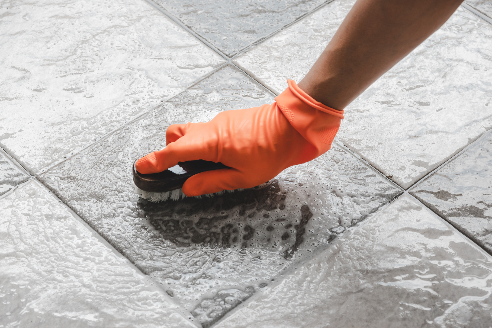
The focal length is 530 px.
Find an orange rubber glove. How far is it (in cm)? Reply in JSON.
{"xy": [249, 143], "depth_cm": 53.0}
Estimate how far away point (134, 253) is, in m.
0.533
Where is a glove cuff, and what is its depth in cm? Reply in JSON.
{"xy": [309, 117], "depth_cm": 51.8}
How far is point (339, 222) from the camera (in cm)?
56.5
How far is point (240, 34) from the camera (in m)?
0.732
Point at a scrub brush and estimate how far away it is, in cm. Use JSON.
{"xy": [174, 181], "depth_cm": 54.0}
